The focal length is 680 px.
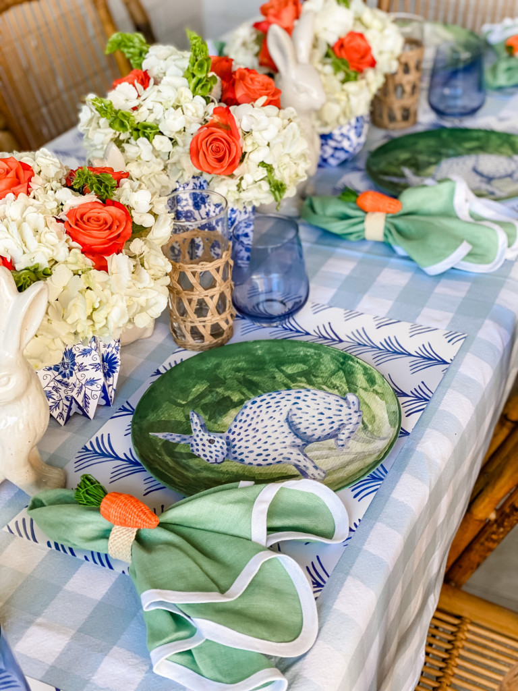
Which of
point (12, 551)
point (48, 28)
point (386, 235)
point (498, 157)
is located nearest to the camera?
point (12, 551)

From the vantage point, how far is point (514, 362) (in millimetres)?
1080

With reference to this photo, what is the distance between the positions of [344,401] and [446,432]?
126mm

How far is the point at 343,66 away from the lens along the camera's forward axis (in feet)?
4.10

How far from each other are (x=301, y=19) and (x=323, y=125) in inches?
7.7

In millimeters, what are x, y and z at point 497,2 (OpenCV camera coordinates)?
(694, -998, 1977)

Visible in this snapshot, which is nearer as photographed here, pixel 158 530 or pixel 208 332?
pixel 158 530

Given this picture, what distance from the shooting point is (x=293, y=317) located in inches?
39.9

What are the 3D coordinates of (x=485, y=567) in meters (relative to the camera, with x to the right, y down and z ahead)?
(0.56, 0.55, 1.69)

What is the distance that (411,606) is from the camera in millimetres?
813

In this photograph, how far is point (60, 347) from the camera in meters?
0.73

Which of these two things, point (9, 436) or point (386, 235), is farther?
point (386, 235)

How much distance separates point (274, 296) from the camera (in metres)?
0.99

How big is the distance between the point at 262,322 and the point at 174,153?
0.27m

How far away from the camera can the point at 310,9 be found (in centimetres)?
126

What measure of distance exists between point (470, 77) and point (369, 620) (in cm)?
125

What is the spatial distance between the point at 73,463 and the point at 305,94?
2.35 ft

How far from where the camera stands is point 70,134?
1528 millimetres

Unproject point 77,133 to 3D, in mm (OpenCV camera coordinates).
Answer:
(-407, -477, 1526)

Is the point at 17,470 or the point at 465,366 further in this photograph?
the point at 465,366

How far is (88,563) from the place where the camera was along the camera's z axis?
0.69 m

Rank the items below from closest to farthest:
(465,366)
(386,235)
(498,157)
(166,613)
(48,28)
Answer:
(166,613) → (465,366) → (386,235) → (498,157) → (48,28)

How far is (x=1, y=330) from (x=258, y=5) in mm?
2650
